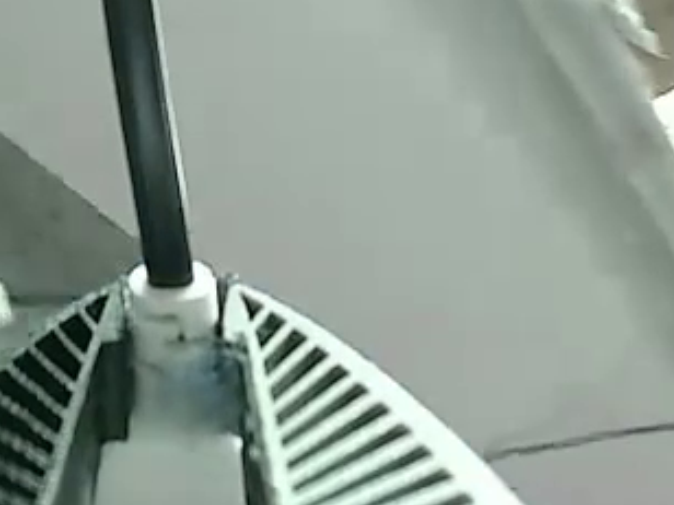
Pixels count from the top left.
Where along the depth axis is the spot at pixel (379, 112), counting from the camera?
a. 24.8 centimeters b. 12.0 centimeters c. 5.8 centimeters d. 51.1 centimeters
d
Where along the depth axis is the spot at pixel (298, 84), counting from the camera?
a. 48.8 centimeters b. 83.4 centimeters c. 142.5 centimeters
a
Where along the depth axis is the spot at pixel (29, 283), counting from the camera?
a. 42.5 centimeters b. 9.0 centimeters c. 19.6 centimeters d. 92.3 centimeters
a
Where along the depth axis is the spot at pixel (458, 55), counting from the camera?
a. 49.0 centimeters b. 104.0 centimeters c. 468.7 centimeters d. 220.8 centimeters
a
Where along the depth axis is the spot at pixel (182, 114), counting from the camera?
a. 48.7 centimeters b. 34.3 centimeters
a
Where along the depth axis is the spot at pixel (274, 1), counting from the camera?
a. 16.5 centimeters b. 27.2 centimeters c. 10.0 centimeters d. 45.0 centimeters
d
